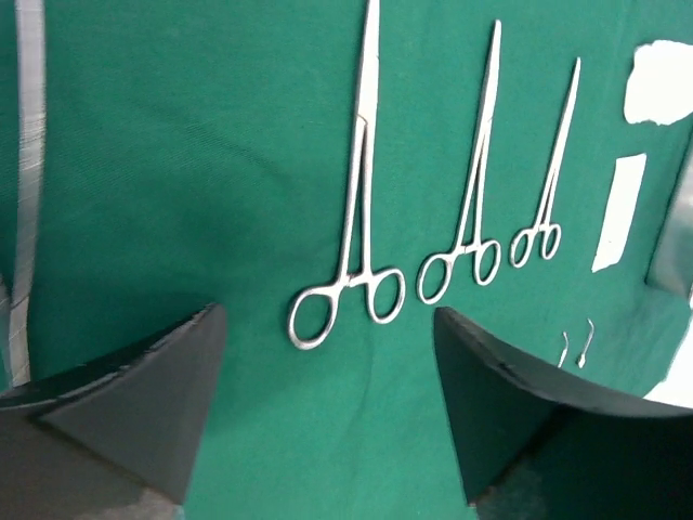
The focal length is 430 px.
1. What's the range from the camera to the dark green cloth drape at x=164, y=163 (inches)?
5.1 inches.
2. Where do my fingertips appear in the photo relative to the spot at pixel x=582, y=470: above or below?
Above.
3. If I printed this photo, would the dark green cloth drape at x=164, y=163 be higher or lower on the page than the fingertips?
Higher.
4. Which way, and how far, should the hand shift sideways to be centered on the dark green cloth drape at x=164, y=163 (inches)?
Left: 2.0 inches.
